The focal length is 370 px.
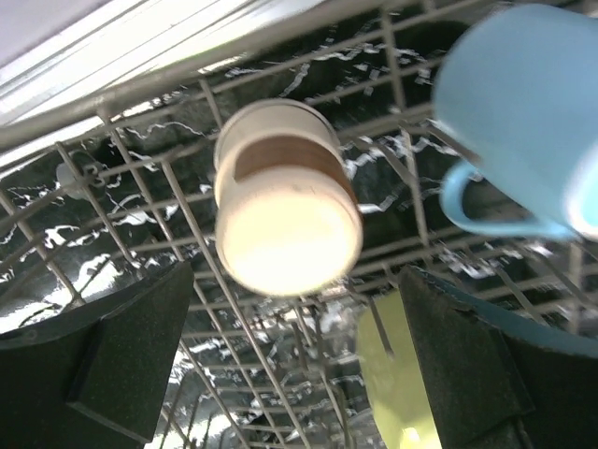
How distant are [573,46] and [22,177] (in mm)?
356

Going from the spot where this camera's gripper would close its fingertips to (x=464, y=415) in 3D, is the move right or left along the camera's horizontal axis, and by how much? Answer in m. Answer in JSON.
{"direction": "right", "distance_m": 0.045}

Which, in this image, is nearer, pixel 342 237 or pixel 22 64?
pixel 342 237

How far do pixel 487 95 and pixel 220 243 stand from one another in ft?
0.456

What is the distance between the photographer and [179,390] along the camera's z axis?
38.4cm

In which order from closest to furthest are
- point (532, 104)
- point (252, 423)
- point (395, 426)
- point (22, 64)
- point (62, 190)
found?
1. point (532, 104)
2. point (395, 426)
3. point (62, 190)
4. point (22, 64)
5. point (252, 423)

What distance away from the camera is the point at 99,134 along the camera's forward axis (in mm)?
256

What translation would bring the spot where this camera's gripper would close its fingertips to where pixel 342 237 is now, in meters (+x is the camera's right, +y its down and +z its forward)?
(0.020, -0.015, 0.005)

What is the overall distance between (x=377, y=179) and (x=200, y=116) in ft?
0.461

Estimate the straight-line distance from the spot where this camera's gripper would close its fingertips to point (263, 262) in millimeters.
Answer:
17

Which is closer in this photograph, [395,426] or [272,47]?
[395,426]

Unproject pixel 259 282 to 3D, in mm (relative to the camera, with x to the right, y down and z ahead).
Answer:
(-18, 25, 163)

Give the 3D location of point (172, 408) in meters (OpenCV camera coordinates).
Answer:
(-0.140, 0.198, 0.396)

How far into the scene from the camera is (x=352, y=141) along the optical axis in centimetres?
27.0

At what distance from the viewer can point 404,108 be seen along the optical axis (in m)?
0.260

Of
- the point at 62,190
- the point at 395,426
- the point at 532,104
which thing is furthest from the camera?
the point at 62,190

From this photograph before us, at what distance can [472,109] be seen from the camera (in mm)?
177

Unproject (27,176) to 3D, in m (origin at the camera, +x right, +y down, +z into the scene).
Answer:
(-0.213, -0.040, 0.281)

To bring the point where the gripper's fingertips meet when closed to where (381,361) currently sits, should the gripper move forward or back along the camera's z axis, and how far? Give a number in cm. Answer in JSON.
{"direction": "forward", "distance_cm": 8.8}

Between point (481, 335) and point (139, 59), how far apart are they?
0.896 ft

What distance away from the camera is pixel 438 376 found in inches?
4.44

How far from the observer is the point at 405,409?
0.653ft

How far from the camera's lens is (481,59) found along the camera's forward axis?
0.576 ft

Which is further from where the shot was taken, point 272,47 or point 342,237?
point 272,47

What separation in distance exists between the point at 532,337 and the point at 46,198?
0.252 m

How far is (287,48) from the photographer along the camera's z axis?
0.242 m

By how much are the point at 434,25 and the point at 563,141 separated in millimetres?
147
